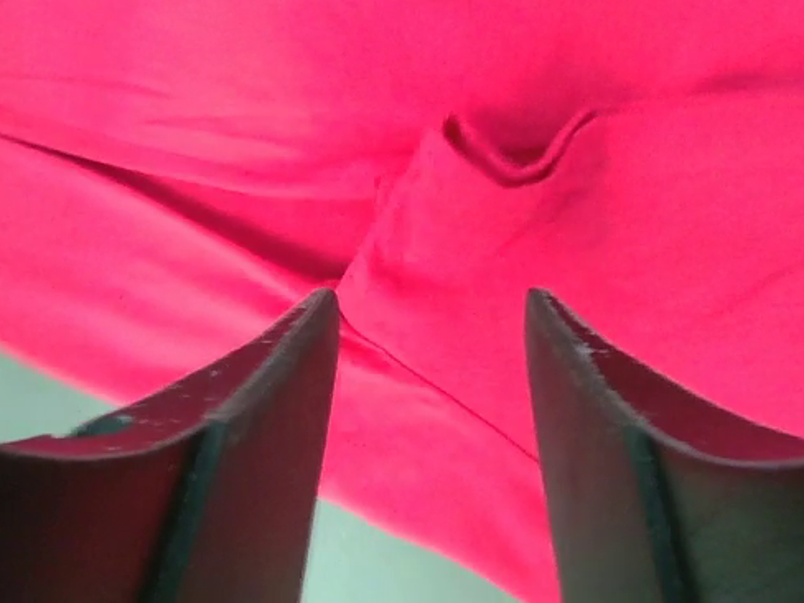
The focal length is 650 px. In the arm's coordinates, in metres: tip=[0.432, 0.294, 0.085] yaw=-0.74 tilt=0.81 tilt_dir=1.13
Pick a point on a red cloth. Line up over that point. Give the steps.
Red cloth: at (236, 73)
Going straight down, the gripper lands at: (488, 257)
Offset right in the image ≈ -0.091 m
Offset up in the image ≈ 0.060 m
Image right, in the arm's axes = (cos(yaw), sin(yaw)) = (cos(-0.74), sin(-0.74)) = (0.738, -0.674)
Image up, in the arm's axes = (-sin(yaw), cos(yaw)) = (0.674, 0.738)
Move = offset right · image right + offset up · image up = -0.091 · (0.738, -0.674) + 0.060 · (0.674, 0.738) = (-0.027, 0.106) m
Target = tip + move = (0.432, 0.294) + (-0.027, 0.106) = (0.405, 0.400) m
Length of the move = √((-0.027)² + 0.106²) = 0.109 m
Lined up already (within 0.02 m)? 0.109 ≥ 0.02, so no
